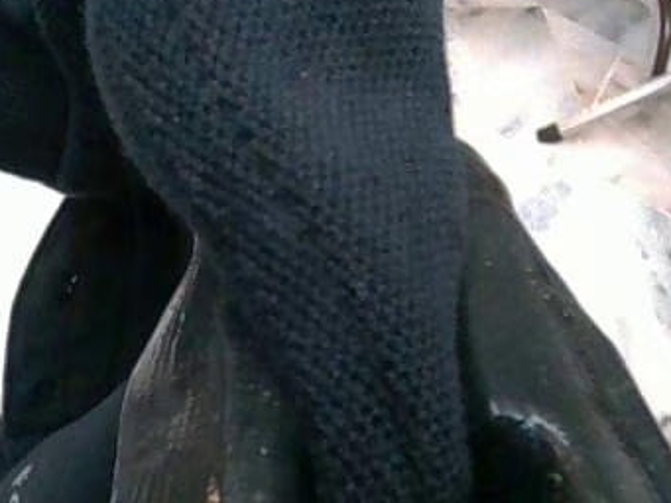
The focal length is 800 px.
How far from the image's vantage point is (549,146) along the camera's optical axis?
1156mm

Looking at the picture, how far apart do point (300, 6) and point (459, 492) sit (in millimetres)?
37

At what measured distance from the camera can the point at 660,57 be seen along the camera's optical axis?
123.9 cm

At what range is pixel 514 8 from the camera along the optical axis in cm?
126.1

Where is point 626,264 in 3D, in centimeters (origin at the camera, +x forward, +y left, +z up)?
(110.4, -39.3, -1.7)

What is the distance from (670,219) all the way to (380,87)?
1.203 metres

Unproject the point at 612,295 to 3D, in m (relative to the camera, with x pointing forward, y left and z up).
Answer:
(1.074, -0.364, -0.058)

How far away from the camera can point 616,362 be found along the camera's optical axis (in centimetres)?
6.8

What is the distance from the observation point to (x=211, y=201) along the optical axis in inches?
2.21

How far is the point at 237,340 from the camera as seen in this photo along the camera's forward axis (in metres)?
0.060

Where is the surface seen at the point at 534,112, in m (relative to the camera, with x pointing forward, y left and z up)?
(1.173, -0.287, 0.202)

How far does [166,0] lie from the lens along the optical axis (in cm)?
5.6

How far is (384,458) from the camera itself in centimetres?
5.6

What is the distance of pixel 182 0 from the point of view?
0.055 meters
